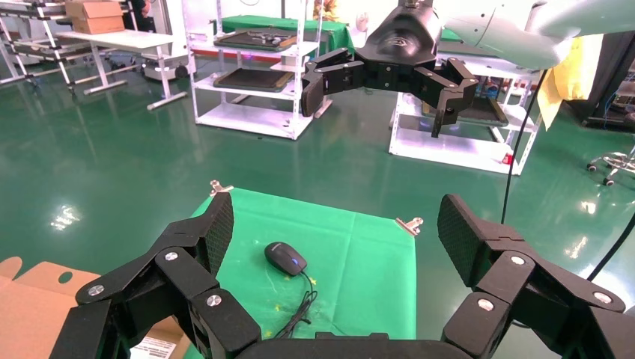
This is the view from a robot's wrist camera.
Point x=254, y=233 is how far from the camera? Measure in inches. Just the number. 32.3
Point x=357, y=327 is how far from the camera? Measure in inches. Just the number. 24.5
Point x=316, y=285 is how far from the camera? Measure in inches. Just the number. 27.5
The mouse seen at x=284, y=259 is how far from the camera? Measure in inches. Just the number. 28.5
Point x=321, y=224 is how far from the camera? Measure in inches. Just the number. 33.9
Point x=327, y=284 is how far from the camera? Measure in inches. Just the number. 27.6
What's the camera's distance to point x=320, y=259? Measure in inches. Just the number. 29.9
